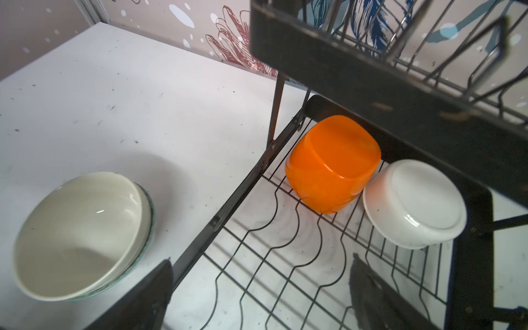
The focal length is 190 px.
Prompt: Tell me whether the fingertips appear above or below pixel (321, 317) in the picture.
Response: above

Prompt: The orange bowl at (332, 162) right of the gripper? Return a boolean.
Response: true

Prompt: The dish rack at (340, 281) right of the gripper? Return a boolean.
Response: true

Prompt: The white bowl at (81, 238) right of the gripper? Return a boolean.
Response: false

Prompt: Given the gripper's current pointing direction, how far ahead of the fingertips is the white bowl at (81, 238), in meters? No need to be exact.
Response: around 0.10 m

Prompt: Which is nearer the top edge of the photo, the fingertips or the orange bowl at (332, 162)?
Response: the orange bowl at (332, 162)

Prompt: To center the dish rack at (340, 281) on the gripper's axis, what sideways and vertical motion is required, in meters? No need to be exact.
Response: 0.10 m right / 0.15 m down

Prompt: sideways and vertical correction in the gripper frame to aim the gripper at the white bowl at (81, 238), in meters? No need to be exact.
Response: 0.22 m left / 0.09 m down

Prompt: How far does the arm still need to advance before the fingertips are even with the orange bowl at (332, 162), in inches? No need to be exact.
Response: around 5 in

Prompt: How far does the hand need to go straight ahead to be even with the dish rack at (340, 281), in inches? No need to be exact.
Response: around 3 in

